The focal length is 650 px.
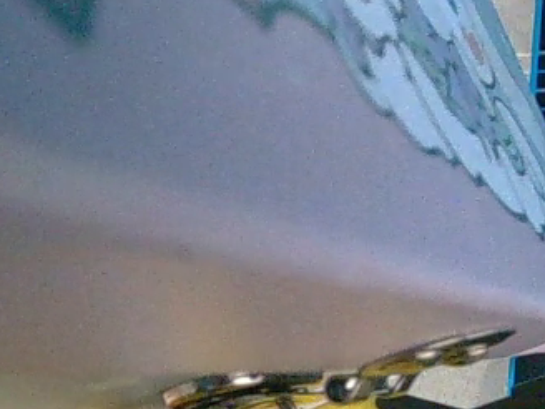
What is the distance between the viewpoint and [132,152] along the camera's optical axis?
0.035m

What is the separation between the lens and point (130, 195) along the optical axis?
35 millimetres

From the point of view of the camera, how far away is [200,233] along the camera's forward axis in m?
0.039

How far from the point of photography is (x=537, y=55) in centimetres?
66.4

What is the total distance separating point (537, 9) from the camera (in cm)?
64.7

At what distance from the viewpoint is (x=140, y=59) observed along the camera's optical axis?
0.038 meters

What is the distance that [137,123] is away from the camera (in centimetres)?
3.6

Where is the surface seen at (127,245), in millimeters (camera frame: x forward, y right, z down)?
(36, -8, 2)

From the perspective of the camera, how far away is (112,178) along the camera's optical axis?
3.4 cm

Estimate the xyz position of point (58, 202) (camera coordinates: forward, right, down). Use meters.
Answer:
(0.032, -0.011, 0.000)

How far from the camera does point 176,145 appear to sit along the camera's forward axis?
38mm
